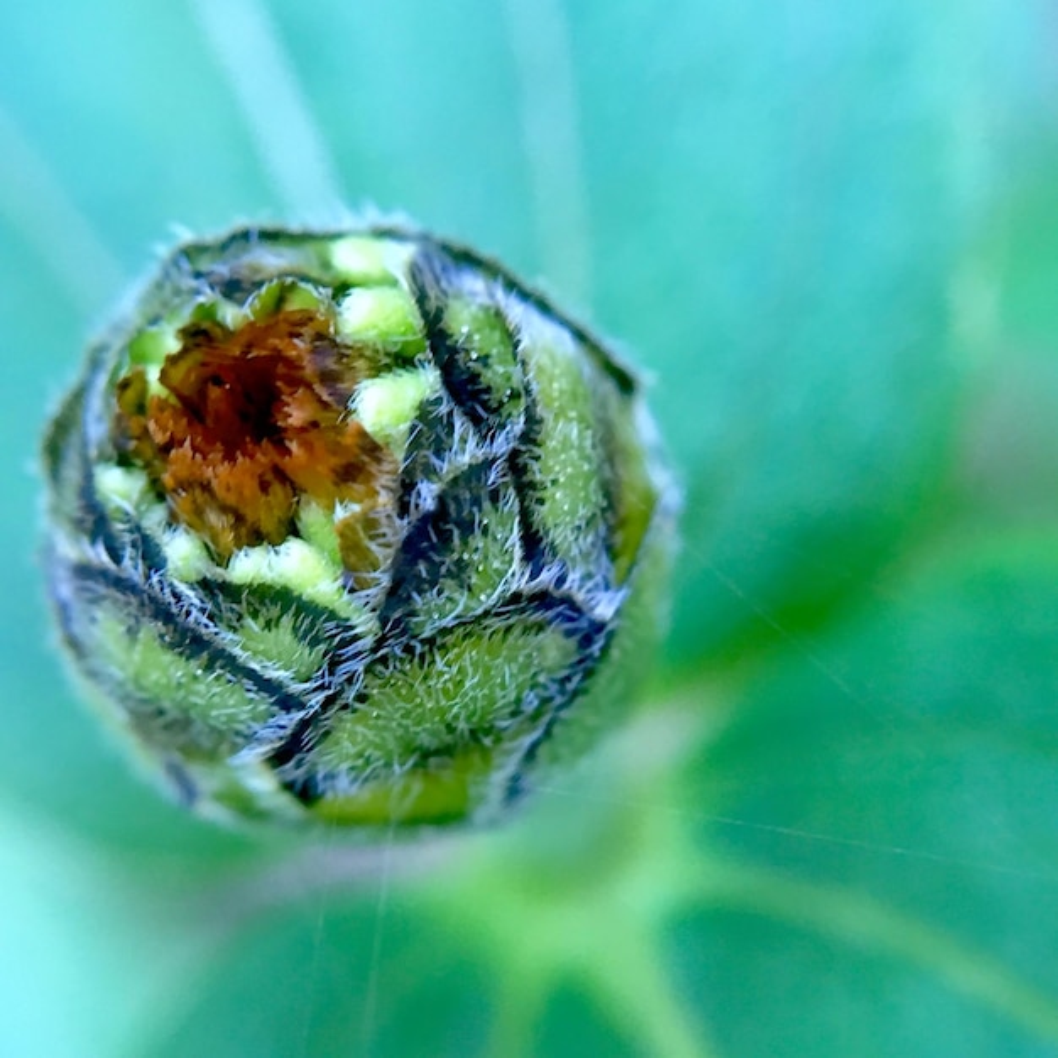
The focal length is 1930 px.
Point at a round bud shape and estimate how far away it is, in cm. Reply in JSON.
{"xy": [354, 528], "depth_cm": 4.1}
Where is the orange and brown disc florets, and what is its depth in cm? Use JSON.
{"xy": [254, 431], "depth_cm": 4.1}
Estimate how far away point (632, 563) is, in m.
0.049
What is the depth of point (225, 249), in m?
0.046
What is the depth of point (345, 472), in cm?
4.2
